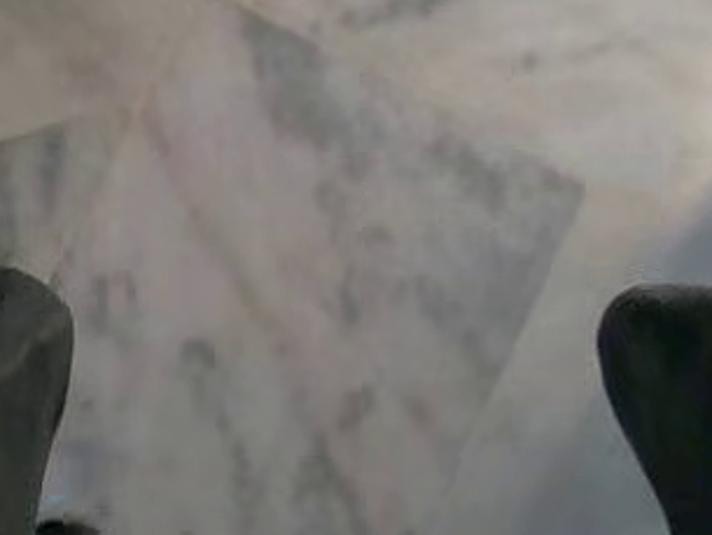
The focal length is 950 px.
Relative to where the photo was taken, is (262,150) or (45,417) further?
(262,150)

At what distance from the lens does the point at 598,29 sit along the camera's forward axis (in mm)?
739

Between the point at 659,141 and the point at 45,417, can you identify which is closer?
the point at 45,417

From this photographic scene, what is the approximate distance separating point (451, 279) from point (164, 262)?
203 mm

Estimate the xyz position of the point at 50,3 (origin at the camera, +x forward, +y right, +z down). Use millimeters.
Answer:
(658, -220, -190)

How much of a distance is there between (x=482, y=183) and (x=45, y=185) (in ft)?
1.022

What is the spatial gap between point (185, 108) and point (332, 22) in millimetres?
126

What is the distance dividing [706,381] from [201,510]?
1.910 ft

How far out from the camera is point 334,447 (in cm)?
65.7

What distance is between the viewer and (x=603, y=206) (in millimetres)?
719

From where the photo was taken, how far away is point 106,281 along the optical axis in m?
0.641

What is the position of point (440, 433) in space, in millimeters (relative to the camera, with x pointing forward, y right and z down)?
(673, 56, 115)

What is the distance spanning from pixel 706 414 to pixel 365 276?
1.933 feet

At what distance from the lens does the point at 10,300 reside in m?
0.085

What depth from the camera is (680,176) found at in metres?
0.735

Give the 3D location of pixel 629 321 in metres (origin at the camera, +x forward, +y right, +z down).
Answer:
(0.104, 0.028, 0.006)

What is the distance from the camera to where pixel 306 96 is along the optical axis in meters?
0.686

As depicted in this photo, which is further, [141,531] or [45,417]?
[141,531]

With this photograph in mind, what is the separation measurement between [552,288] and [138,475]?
0.319m

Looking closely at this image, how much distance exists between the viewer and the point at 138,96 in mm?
662

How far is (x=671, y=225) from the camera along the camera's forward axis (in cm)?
72.8
